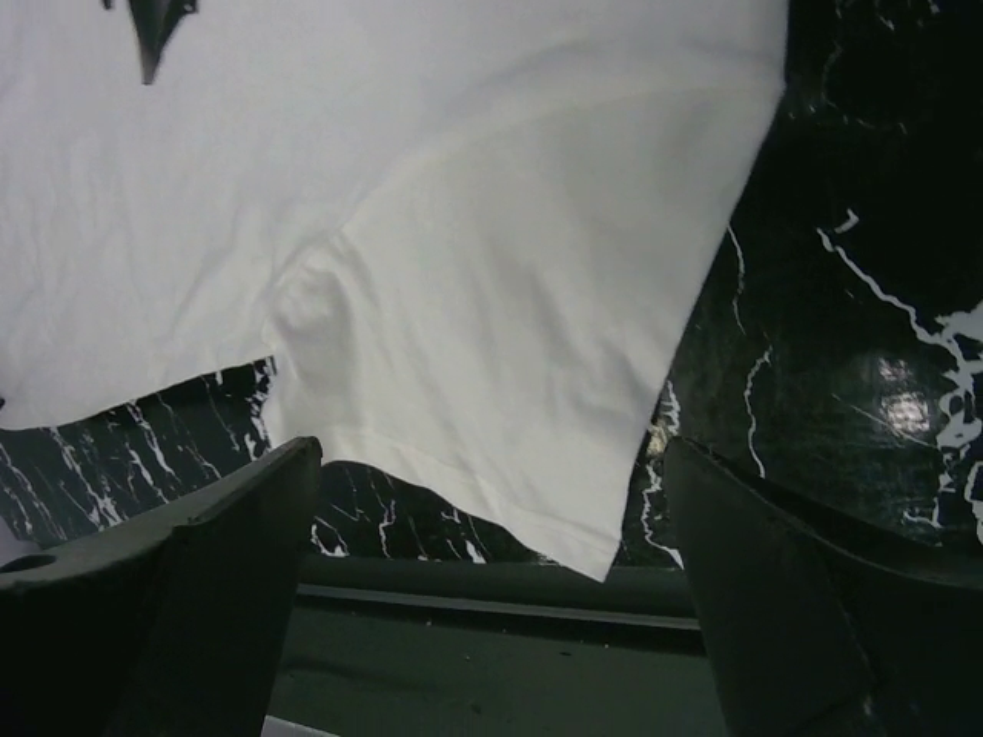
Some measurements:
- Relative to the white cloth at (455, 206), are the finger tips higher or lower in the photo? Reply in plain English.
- In the photo, the finger tips appear lower than the white cloth at (455, 206).
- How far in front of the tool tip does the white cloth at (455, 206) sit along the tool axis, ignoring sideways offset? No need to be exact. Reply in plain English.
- 11 centimeters more.
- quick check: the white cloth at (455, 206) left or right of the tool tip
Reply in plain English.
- Left.
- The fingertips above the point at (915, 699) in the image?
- Yes.
